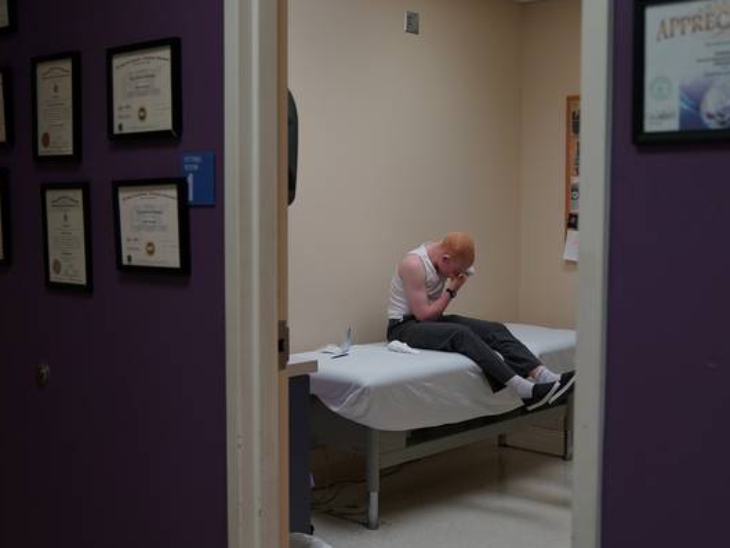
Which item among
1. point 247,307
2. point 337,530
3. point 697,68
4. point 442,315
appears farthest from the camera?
point 442,315

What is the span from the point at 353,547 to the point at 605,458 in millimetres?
2574

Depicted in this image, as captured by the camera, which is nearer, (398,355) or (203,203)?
(203,203)

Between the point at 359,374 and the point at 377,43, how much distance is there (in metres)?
1.82

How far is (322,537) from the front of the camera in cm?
408

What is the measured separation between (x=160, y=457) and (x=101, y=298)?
0.45 meters

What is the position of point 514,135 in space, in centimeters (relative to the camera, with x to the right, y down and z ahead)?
(92, -85, 596)

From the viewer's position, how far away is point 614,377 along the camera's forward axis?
5.05 feet

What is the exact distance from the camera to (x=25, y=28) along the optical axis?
8.92 feet

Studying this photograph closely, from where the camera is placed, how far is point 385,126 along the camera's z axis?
5.05m

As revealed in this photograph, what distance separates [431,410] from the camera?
4231mm

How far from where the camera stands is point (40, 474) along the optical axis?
2751 mm

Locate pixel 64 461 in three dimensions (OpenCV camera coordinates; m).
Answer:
(-0.82, 0.51, 2.67)

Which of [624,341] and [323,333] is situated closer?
[624,341]

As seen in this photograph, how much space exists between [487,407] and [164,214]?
2572 mm

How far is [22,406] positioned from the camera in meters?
2.81

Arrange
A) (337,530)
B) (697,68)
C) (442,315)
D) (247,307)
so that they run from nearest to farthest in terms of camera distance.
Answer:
1. (697,68)
2. (247,307)
3. (337,530)
4. (442,315)

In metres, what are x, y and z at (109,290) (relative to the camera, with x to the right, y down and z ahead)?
(-0.65, 0.04, 2.49)

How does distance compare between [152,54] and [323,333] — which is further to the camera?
[323,333]

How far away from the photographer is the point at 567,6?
5715mm

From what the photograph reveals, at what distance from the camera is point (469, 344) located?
4535 millimetres

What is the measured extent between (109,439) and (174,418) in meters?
0.28

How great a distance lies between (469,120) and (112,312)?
11.4 feet
